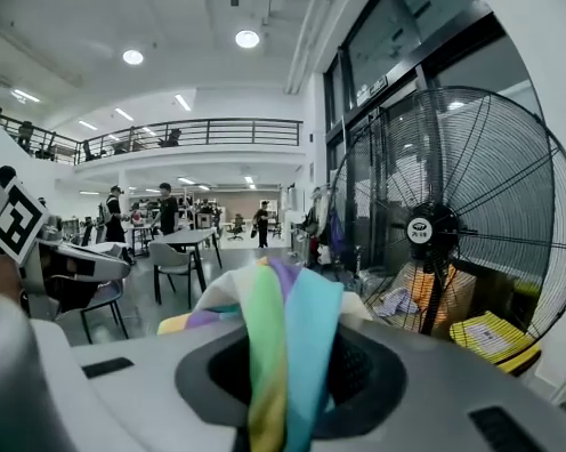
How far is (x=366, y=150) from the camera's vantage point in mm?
2138

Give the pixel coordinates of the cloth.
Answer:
[276, 341]

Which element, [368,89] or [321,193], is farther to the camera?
[321,193]

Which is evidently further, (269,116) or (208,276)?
(269,116)

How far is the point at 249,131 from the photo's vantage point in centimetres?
433.3

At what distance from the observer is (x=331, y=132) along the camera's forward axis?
3.157m

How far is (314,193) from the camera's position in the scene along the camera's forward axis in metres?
3.223

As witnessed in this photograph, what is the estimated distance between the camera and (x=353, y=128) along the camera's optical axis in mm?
2428

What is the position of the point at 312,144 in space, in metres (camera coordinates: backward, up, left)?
(-3.643, 1.853, -0.643)

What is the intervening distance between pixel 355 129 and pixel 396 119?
2.956 feet

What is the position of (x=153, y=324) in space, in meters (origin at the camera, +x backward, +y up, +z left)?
(-1.353, -0.967, 1.295)

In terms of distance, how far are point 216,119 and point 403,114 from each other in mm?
4554

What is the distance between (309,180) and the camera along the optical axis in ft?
13.131

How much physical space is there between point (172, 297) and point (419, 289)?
2.547m

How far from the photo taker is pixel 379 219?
194.4cm

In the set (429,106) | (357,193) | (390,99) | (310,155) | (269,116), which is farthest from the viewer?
(269,116)

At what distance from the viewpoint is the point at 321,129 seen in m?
3.448

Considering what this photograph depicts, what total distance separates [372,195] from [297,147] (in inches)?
115.48
